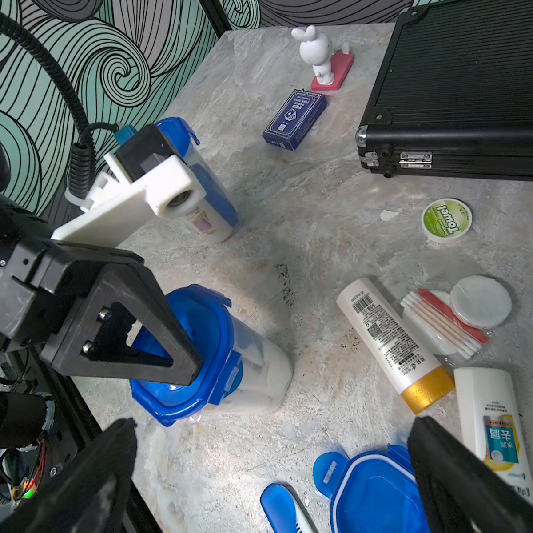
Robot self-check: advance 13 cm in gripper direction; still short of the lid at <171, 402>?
No
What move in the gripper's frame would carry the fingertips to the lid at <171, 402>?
The TCP reaches the lid at <171, 402> after a tool-frame translation of 6.4 cm to the left, 7.8 cm down and 7.6 cm forward.
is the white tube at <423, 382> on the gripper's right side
Yes
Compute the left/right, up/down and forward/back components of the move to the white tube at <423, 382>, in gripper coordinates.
Measured from the fingertips in the gripper's own frame, the white tube at <423, 382> lies 13.2 cm to the right, 11.1 cm down and 12.5 cm forward.
